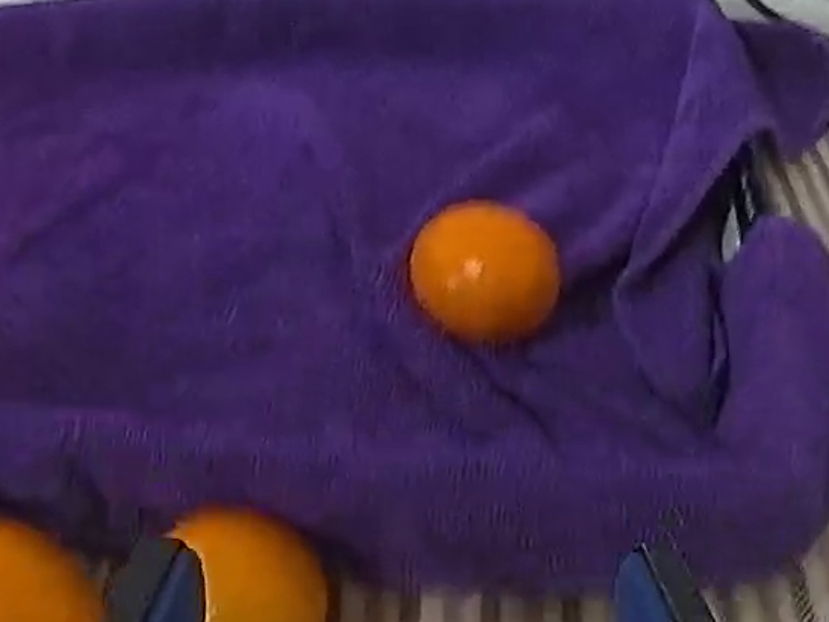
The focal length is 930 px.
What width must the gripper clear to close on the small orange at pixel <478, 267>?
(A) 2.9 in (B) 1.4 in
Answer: B
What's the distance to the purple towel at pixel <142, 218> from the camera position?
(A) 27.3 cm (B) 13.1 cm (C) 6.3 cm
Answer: A
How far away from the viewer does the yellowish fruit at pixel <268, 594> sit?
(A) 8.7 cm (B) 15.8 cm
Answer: B
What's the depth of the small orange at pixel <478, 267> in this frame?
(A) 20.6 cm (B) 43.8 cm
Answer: A
